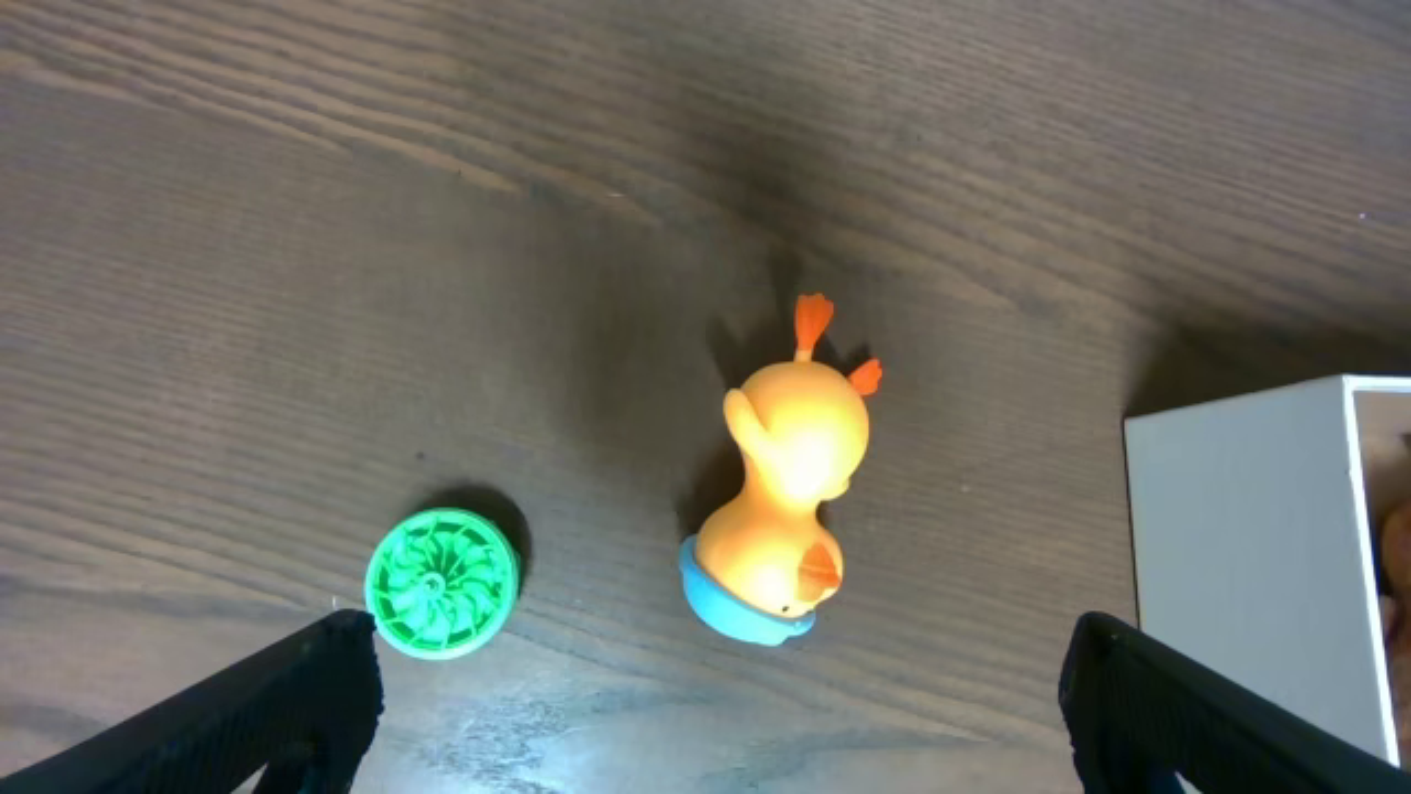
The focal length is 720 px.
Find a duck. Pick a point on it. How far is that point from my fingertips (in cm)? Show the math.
Where the fingertips would meet: pixel (704, 652), depth: about 9.5 cm
Duck: pixel (761, 559), depth: about 23.9 cm
Ahead = object depth - fingertip depth = 23.9 - 9.5 = 14.4 cm
Right of the fingertips: about 1.8 cm
Down from the fingertips: about 2.0 cm
Straight-line distance = sqrt(ahead^2 + right^2 + down^2) = sqrt(14.4^2 + 1.8^2 + 2.0^2) = 14.6 cm
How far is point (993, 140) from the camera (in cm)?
33.1
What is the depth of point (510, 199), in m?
0.30
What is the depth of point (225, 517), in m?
0.27
